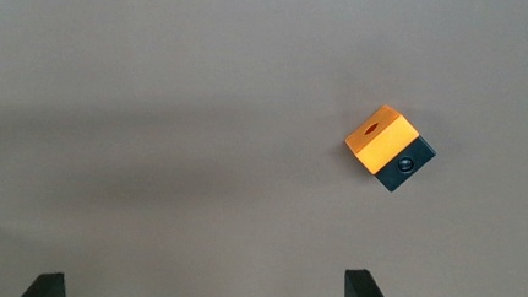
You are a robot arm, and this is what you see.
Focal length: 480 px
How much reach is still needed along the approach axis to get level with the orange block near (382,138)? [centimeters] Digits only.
39.0

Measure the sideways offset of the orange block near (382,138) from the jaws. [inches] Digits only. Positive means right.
7.3

